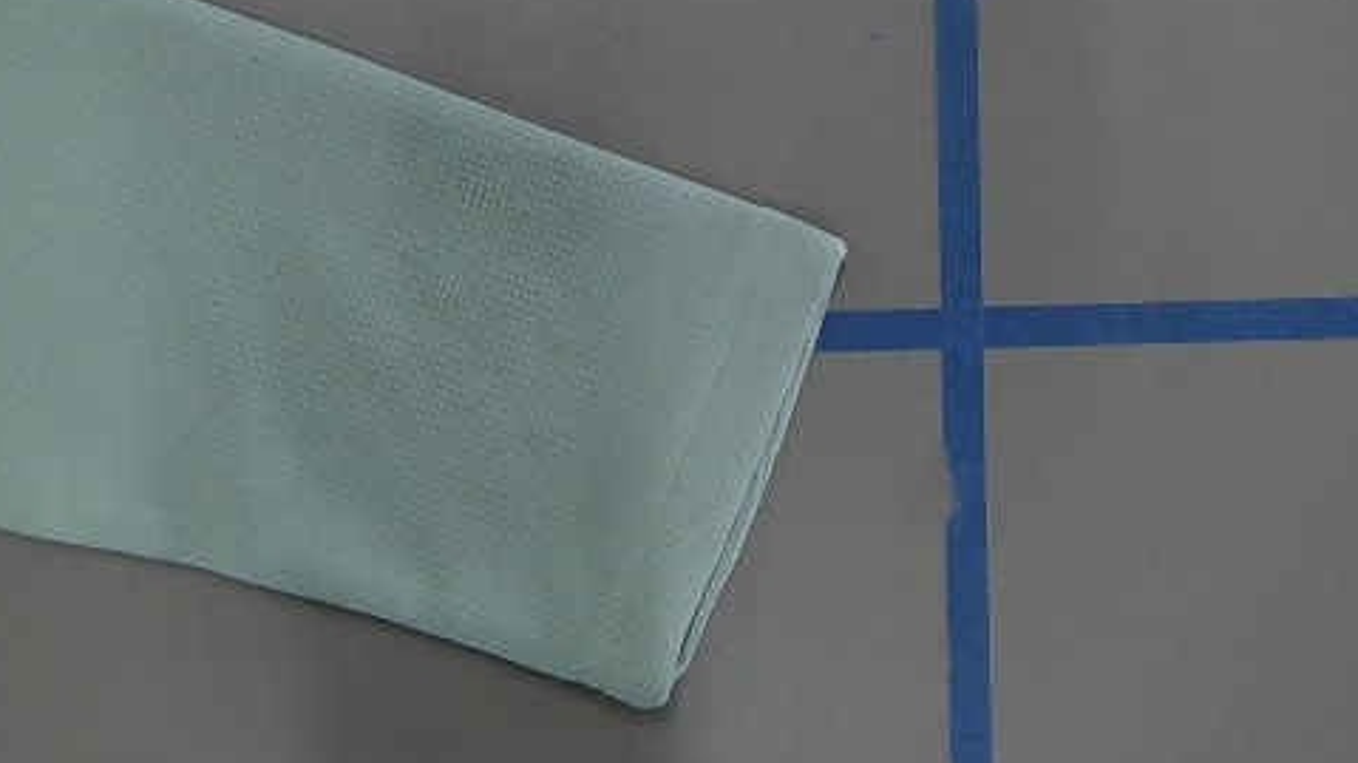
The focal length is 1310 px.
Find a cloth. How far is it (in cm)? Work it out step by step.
Location: (157, 276)
Edge pixels: (162, 556), (317, 46)
Size in pixels = sqrt((317 - 162)^2 + (556 - 46)^2) = 533 px
Real size ≈ 13.3 cm
Depth = focal length * real size / size in pixels = 1310 * 13.3 / 533 = 32.7 cm
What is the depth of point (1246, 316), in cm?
31.6
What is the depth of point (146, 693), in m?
0.332
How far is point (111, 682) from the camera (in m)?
0.332
